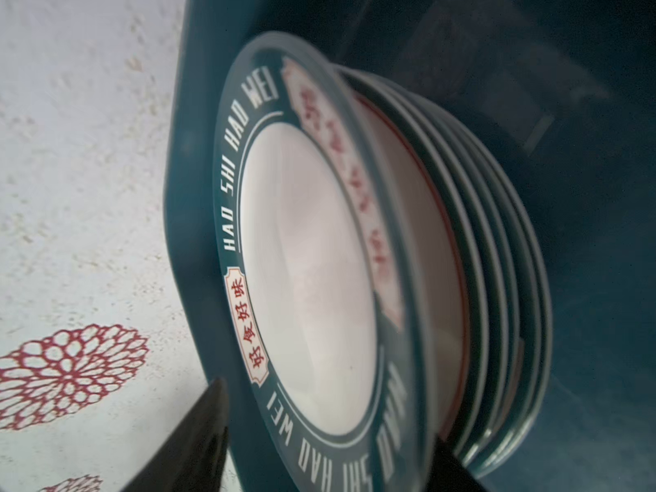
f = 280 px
Prompt: Tell me the distance from the camera to point <106, 232>.
Response: Depth: 23.2 cm.

Prompt: What's the camera depth reading for point <195, 216>?
Response: Somewhere near 19.7 cm.

Prompt: How far does point <77, 177> lie from the point of view of this shot?
Response: Approximately 19.3 cm.

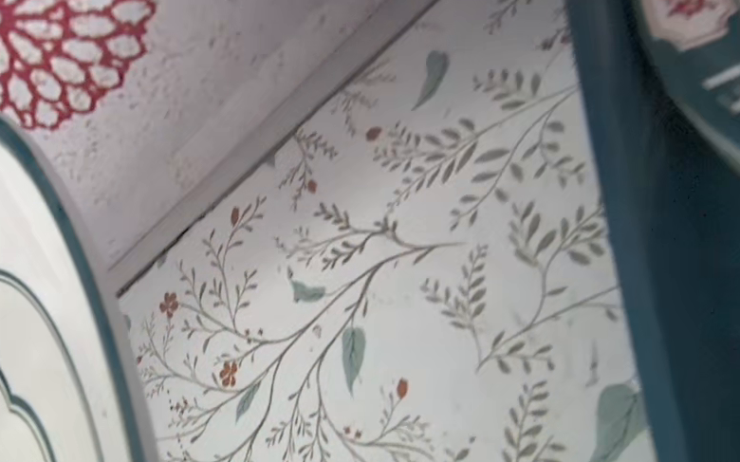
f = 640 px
Prompt: Tell me the distance from the camera to point <528, 419>.
Response: Depth: 28.8 cm.

Prompt: What's the camera depth reading for point <188, 135>?
Response: Somewhere near 43.0 cm.

Prompt: How far does point <98, 434> lie from the point of view of this shot?
Response: Approximately 10.6 cm.

